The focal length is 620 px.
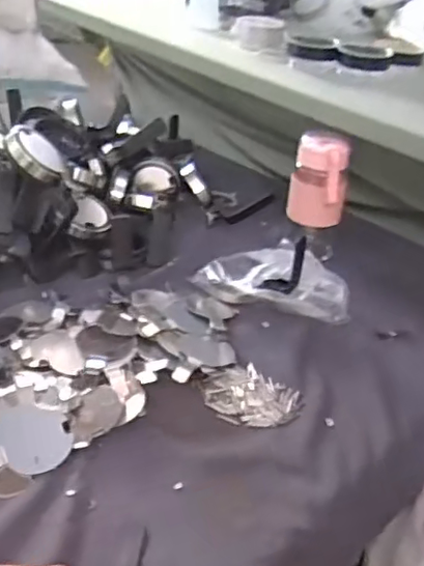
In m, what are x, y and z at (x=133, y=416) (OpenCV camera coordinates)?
(-0.066, 0.112, 0.521)

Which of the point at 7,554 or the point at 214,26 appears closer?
the point at 7,554

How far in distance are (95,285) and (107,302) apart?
0.032m

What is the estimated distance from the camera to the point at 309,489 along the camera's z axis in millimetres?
474

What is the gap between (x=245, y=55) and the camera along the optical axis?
87.5 cm

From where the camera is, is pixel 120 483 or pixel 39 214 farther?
pixel 39 214

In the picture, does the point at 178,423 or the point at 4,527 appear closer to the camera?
the point at 4,527

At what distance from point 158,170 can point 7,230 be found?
9.19 inches

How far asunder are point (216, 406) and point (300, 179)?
12.16 inches

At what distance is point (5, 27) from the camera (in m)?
2.524

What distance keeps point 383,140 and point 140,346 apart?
0.370m

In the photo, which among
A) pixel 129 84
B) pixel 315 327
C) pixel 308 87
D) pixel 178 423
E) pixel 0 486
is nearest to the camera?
pixel 0 486

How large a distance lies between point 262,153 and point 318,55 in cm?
26.6

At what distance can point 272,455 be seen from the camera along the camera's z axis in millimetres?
496

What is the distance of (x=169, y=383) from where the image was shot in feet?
1.820

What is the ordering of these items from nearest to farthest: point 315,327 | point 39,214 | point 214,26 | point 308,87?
point 315,327, point 39,214, point 308,87, point 214,26

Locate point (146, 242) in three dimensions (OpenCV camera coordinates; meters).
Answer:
(-0.078, -0.049, 0.748)

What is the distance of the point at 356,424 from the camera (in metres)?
0.535

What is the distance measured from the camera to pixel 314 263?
0.704 metres

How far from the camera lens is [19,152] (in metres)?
0.635

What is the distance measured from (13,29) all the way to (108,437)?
2.456m

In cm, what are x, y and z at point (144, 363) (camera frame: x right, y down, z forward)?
(-6.2, 7.4, 57.3)

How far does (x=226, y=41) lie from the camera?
0.896 m
